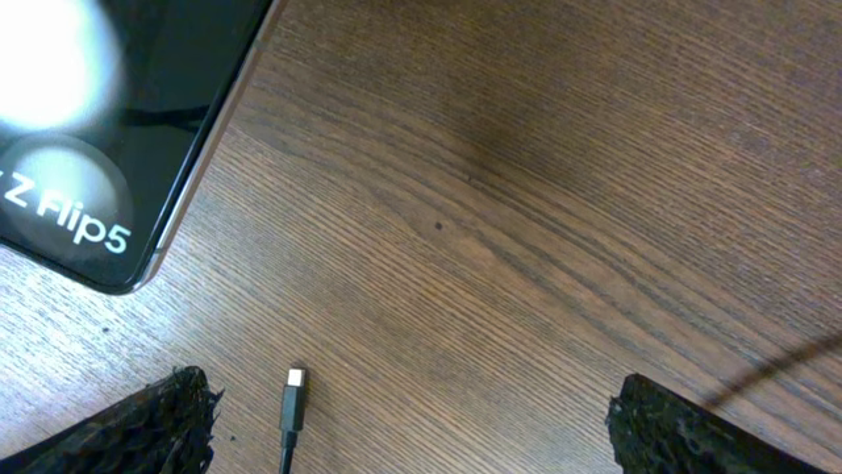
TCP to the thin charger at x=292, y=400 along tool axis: 62 millimetres.
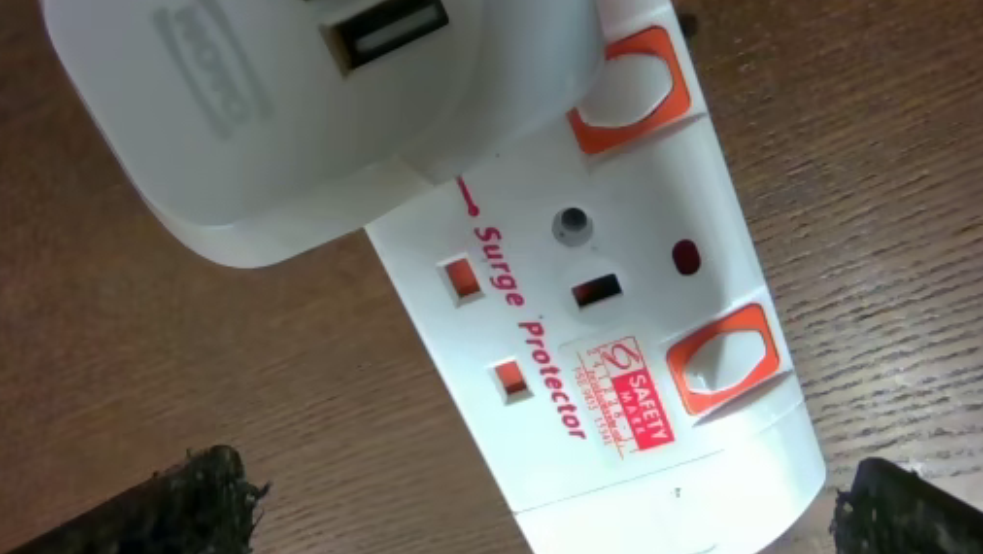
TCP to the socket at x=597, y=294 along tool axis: 30 millimetres.
